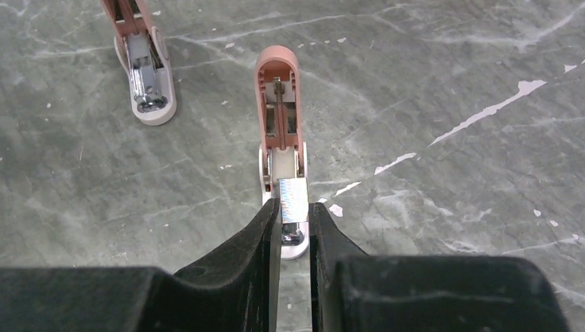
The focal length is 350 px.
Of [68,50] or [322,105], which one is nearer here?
[322,105]

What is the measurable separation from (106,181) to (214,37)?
0.126 m

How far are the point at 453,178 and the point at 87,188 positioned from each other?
0.749ft

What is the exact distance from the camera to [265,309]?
0.088 m

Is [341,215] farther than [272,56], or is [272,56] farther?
[341,215]

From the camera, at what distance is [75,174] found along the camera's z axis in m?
0.224

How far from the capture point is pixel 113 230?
0.685 ft

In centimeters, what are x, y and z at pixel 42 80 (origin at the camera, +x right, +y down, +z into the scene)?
(-17.7, -6.1, 25.2)

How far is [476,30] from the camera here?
0.252 m

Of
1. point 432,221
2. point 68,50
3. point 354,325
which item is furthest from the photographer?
point 68,50

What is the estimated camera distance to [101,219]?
0.695 ft

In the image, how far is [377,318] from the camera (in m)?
0.030

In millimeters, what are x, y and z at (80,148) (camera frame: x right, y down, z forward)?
(-138, -11, 231)

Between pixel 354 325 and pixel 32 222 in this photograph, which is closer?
pixel 354 325

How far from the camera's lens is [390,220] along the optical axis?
20.2 centimetres

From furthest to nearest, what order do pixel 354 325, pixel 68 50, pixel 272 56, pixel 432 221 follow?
pixel 68 50 → pixel 432 221 → pixel 272 56 → pixel 354 325

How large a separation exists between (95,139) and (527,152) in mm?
282

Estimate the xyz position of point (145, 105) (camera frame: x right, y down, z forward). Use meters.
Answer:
(-0.095, -0.039, 0.230)

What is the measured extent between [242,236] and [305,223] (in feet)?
0.171

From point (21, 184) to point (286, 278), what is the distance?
0.581 ft

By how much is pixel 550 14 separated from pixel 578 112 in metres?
0.087

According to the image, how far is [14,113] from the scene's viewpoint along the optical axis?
243mm

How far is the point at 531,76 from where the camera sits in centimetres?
23.5
